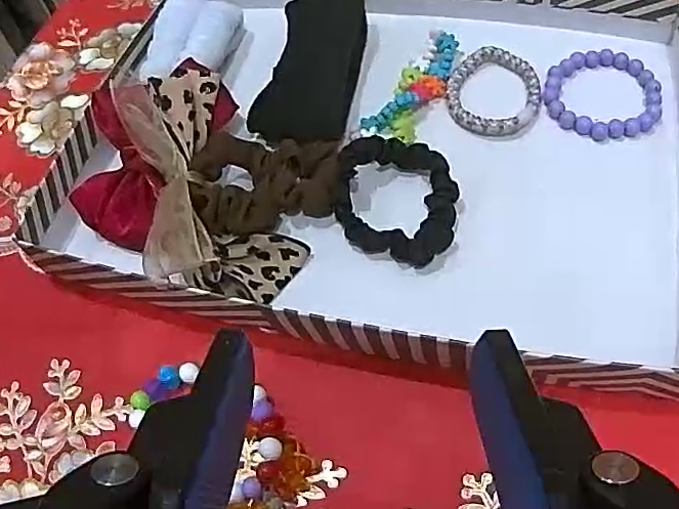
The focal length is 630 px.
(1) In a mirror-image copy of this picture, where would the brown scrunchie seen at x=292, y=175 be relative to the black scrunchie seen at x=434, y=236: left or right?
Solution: right
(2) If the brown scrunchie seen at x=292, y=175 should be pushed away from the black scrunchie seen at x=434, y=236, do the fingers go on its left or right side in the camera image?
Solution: right
